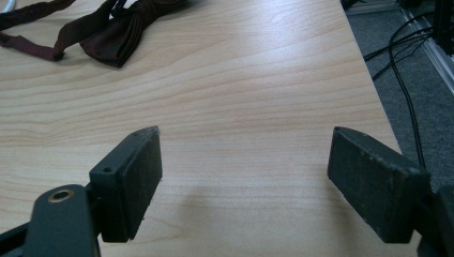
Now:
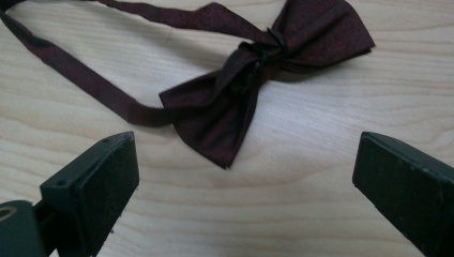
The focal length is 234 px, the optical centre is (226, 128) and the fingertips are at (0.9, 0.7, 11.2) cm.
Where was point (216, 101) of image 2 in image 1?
[111, 23]
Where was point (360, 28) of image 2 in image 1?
out of view
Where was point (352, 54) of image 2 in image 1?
out of view
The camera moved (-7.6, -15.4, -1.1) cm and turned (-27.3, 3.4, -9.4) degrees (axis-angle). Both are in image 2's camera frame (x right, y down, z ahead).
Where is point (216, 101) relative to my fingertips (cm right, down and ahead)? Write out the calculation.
Match in image 1: (111, 23)
Lens distortion: small
Corrected for the turn = (111, 23) rotated by (27.3, -3.4, 9.4) degrees = (70, -211)
Disparity in y = -211 - 101 = -312 px
Pixels from centre = -211 - 128 = -339 px
Depth = (focal length * move down - pixels from centre * move ahead) / disparity = (234 * (-15.4) - (-339) * (-1.1)) / (-312) = (-3603.6 - 372.9) / (-312) = -3976.5 / (-312) = 12.7 cm
Right of the camera = (x - centre x) * depth / focal length = (216 - 226) * 12.7 / 234 = -0.5 cm
Down from the camera = (y - centre y) * depth / focal length = (101 - 128) * 12.7 / 234 = -1.5 cm
From the fingertips = (right, down, depth) - fingertips = (-0.5, -1.5, 12.7) - (0.9, 0.7, 11.2) = (-1.4, -2.2, 1.5) cm
Between the fingers? no
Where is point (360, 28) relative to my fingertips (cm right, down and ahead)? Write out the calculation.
Match in image 1: out of view, so can't triangulate
Depth by eye ~ 12.7 cm
Right of the camera = (x - centre x) * depth / focal length = (360 - 226) * 12.7 / 234 = 7.3 cm
Down from the camera = (y - centre y) * depth / focal length = (28 - 128) * 12.7 / 234 = -5.4 cm
From the fingertips = (right, down, depth) - fingertips = (7.3, -5.4, 12.7) - (0.9, 0.7, 11.2) = (6.4, -6.1, 1.5) cm
Between the fingers? no
